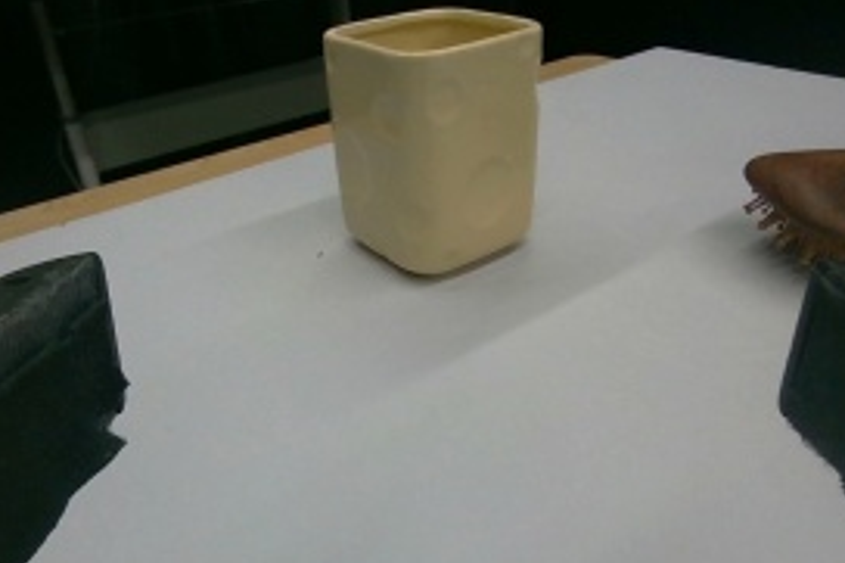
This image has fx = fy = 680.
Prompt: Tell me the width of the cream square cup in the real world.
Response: About 3.9 inches.

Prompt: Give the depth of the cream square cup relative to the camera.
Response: About 10.8 inches.

